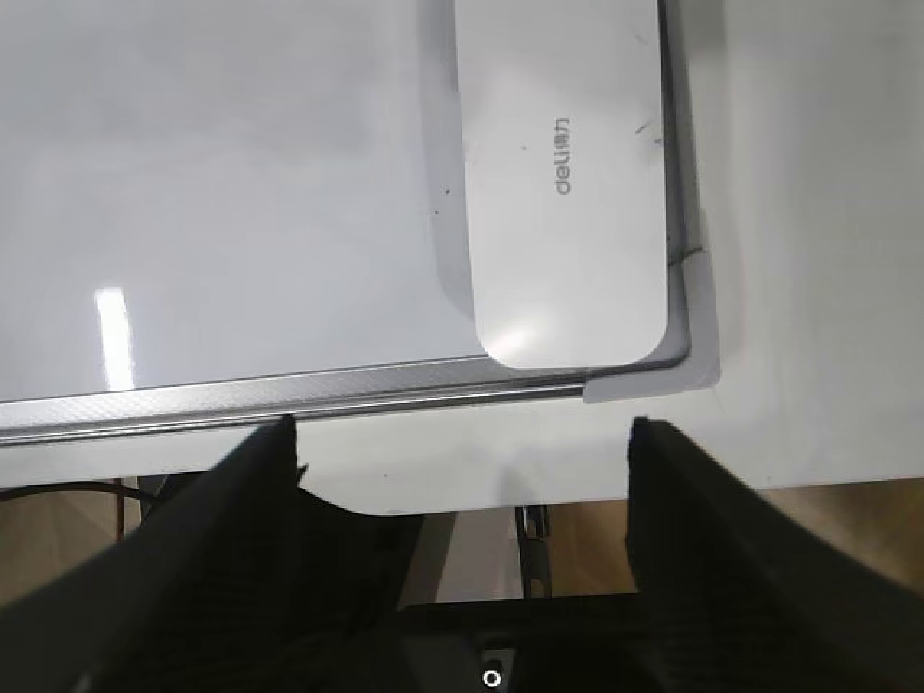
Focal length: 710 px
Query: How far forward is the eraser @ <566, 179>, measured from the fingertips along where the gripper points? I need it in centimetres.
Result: 11.3 centimetres
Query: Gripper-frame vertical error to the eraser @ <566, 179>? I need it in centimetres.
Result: up by 2.3 centimetres
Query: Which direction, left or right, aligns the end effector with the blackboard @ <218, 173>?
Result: left
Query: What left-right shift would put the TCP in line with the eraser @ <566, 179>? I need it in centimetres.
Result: right by 3.5 centimetres
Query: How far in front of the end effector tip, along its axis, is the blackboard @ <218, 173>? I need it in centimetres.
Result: 16.2 centimetres
